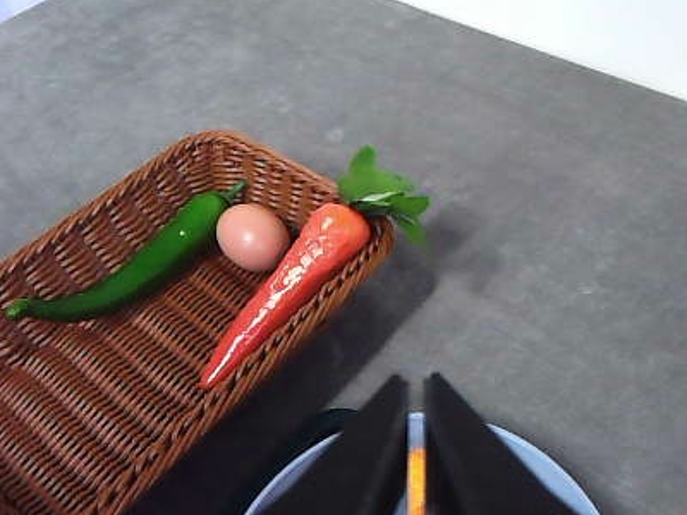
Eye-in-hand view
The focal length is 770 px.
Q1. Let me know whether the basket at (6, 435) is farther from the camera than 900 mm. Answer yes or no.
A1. no

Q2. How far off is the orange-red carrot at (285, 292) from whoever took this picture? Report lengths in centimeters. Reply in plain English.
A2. In this image, the depth of the orange-red carrot at (285, 292) is roughly 46.6 cm.

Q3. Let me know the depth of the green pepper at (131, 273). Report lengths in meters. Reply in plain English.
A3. The depth of the green pepper at (131, 273) is 0.533 m.

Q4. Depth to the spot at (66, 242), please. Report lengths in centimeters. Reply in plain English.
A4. The range from the camera to the spot at (66, 242) is 52.8 cm.

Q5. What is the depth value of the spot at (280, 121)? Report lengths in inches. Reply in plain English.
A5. Seen from the camera, the spot at (280, 121) lies at a depth of 26.9 in.

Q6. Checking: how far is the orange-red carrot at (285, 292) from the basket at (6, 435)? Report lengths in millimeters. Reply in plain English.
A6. The 3D distance between the orange-red carrot at (285, 292) and the basket at (6, 435) comes to 186 mm.

